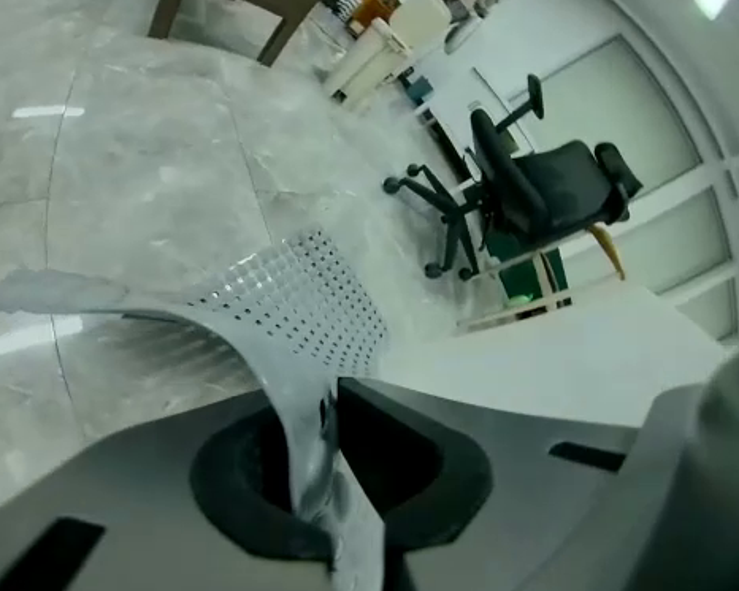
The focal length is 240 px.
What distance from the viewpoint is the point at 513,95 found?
1878mm

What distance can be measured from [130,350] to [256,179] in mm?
430

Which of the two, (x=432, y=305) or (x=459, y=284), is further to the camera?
(x=459, y=284)

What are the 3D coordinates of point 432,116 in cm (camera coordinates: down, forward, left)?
(-181.7, 207.7, -70.9)

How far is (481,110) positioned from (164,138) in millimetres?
1027

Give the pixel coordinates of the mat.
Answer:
(287,301)

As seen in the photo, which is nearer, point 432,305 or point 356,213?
point 356,213

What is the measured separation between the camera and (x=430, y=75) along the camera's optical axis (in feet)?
7.12

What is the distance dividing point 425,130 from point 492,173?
1787mm

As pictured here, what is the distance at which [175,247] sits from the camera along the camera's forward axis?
31.5 centimetres

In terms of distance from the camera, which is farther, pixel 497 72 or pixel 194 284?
pixel 497 72

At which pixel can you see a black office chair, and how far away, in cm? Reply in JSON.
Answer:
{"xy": [530, 189], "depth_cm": 64.8}

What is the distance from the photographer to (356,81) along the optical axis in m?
0.81

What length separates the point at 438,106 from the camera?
1.92 metres

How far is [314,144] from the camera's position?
2.196 ft

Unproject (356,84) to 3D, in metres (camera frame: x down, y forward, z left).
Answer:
(-0.925, 0.824, 0.028)

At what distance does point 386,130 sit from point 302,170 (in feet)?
2.94

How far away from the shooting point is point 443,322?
0.94 metres

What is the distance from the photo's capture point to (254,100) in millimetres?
521
